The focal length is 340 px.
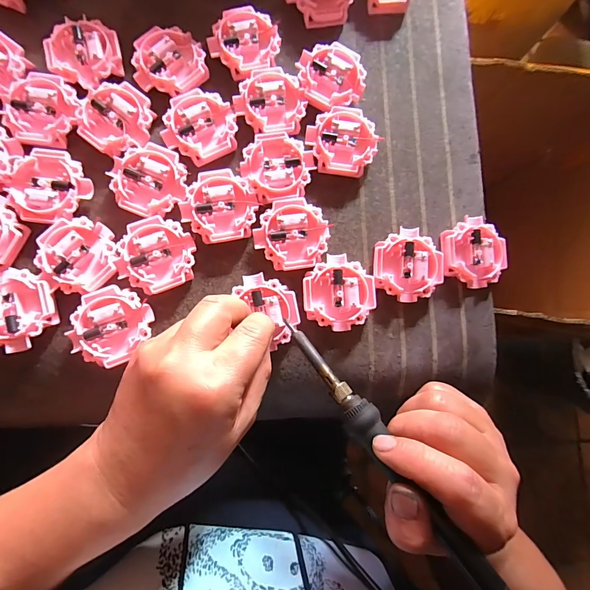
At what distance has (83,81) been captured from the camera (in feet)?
0.84

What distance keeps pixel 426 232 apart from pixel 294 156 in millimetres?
120

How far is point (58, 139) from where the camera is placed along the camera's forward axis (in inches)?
9.82

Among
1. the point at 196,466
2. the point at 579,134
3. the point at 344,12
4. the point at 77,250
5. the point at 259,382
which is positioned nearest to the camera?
the point at 196,466

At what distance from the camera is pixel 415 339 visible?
26.3 centimetres

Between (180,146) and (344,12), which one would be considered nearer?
(180,146)

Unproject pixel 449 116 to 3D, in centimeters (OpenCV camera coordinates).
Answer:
(13.0, -15.1, 28.8)

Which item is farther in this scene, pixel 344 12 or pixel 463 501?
pixel 344 12

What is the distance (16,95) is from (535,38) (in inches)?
44.87

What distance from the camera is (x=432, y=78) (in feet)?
0.96

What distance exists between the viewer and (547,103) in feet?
2.25

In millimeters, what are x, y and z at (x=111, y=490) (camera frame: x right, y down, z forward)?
(-96, 103, 180)

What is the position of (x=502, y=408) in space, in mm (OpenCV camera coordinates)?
(632, 346, 1040)

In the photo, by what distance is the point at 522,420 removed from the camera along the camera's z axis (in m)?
1.00

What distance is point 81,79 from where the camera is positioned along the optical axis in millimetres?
255

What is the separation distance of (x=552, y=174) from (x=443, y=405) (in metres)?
0.70

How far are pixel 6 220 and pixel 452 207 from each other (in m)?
0.33

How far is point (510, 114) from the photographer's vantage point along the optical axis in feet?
2.50

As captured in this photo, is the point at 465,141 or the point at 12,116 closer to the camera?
the point at 12,116

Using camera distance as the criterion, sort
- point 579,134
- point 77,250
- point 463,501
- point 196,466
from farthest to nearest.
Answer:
point 579,134, point 77,250, point 196,466, point 463,501

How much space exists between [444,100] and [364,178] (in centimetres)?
10.1

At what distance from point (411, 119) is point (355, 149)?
63mm

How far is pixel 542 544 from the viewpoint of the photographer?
3.327 feet
